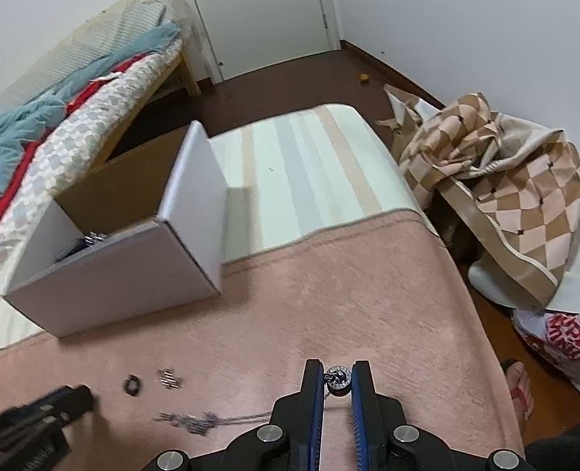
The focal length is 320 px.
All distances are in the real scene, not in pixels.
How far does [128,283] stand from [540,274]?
544 mm

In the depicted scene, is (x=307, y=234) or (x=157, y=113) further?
(x=157, y=113)

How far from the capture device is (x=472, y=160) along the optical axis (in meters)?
0.55

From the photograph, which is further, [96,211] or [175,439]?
[96,211]

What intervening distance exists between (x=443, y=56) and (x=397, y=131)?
47.7 cm

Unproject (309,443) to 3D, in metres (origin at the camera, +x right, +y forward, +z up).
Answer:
(0.003, 0.067, -0.050)

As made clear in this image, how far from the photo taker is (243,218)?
0.833 ft

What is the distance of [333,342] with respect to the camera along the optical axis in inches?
6.43

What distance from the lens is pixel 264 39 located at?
198.9 cm

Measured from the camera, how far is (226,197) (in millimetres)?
276

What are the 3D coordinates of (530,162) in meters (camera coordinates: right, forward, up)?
(0.449, 0.490, 0.163)

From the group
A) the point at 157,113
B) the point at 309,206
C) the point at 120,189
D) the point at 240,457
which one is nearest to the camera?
the point at 240,457

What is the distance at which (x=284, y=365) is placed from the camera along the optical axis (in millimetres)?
162

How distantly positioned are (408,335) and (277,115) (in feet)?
4.72

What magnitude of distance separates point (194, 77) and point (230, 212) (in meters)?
2.21

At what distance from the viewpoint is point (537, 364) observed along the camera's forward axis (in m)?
0.45

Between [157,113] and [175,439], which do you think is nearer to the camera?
[175,439]

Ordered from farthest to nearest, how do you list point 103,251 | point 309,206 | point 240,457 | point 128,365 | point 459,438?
point 309,206
point 128,365
point 103,251
point 459,438
point 240,457

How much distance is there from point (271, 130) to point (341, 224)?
0.561 feet

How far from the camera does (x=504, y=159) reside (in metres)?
0.51

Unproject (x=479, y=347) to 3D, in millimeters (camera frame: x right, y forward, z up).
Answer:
(100, 144, -58)

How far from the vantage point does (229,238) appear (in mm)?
243

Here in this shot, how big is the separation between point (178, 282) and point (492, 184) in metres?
0.62
